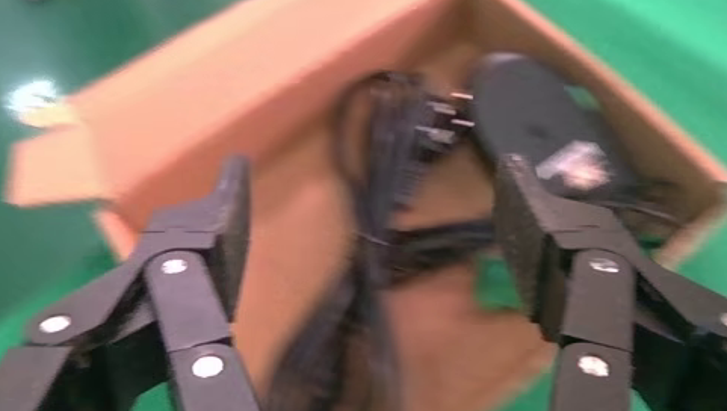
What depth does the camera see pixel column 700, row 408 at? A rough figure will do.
About 10cm.
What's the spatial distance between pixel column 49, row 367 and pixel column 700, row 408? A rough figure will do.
They're about 9cm apart.
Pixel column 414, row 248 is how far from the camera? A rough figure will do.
The camera is 32cm from pixel column 414, row 248.
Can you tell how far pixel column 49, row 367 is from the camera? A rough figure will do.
Roughly 9cm from the viewpoint.
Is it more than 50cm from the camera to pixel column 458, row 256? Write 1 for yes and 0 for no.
0
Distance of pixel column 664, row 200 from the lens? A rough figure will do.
Close to 30cm.
